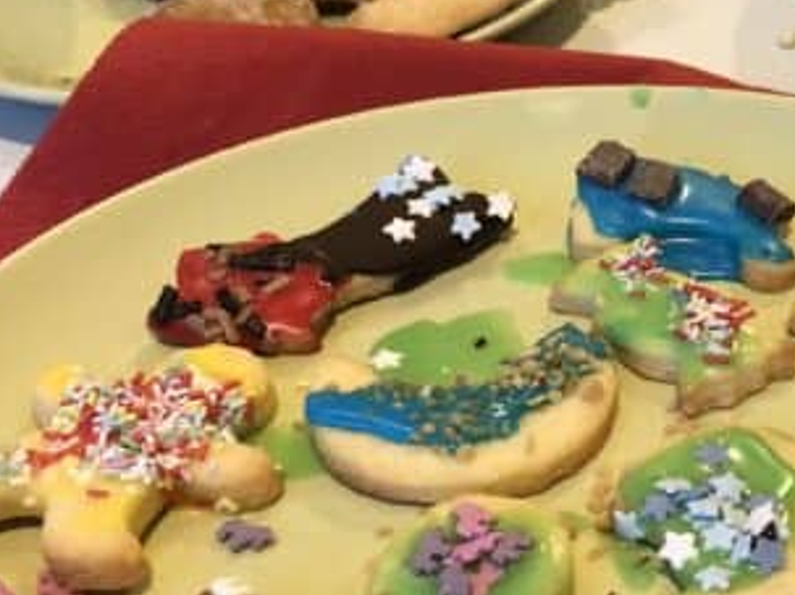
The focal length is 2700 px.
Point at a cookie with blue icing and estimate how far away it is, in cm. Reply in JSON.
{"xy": [465, 420], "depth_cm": 52.6}
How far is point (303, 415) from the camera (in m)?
0.532
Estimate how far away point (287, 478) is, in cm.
52.8
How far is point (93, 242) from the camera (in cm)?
56.8
